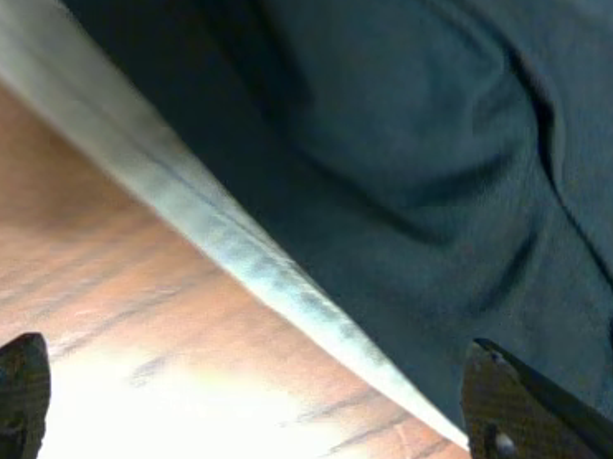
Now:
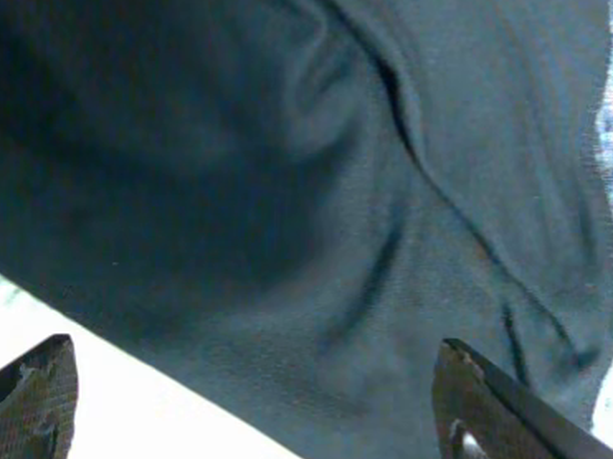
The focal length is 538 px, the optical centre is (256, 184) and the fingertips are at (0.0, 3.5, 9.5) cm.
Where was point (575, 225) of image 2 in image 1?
out of view
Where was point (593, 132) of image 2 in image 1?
out of view
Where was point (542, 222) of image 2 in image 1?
out of view
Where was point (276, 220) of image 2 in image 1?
[433, 210]
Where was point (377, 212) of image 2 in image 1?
[519, 220]
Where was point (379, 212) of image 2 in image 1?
[520, 220]
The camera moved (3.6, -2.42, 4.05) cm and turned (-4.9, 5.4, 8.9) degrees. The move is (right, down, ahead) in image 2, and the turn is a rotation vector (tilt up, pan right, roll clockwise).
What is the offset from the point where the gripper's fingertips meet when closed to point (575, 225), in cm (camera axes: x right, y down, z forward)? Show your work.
Same point in image 1: out of view, so can't triangulate
Estimated depth ≈ 17.6 cm
Right of the camera ≈ 10.6 cm
Down from the camera ≈ 1.4 cm
Offset = (right, down, depth) − fingertips = (10.6, 1.4, 17.6) − (0.0, 3.5, 9.5) = (10.6, -2.1, 8.1) cm
Between the fingers? no
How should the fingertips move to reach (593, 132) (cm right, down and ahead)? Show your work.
Same point in image 1: out of view, so can't triangulate
Estimated depth ≈ 17.9 cm
Right of the camera ≈ 11.4 cm
Down from the camera ≈ -1.7 cm
Offset = (right, down, depth) − fingertips = (11.4, -1.7, 17.9) − (0.0, 3.5, 9.5) = (11.4, -5.2, 8.4) cm
Between the fingers? no
